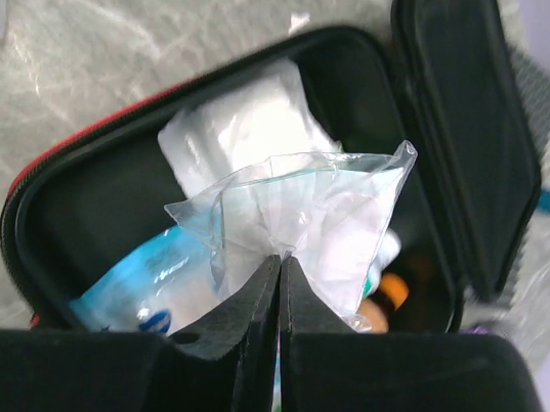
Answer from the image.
How far is pixel (416, 273) from where the picture was taken (centimetres)? Reply in plain English.
33.2 cm from the camera.
How far is pixel (439, 275) from where the picture was taken (centimetres)? Reply in plain English.
31.0 cm from the camera.
How far is pixel (236, 149) from where the picture was taken (centimetres)? Reply in plain English.
26.1 cm from the camera.
How far is pixel (215, 27) from where the picture was taken (centimetres)? Reply in plain English.
27.5 cm from the camera.
How far is pixel (242, 102) from where the picture was taken (centimetres)? Reply in plain English.
25.8 cm from the camera.
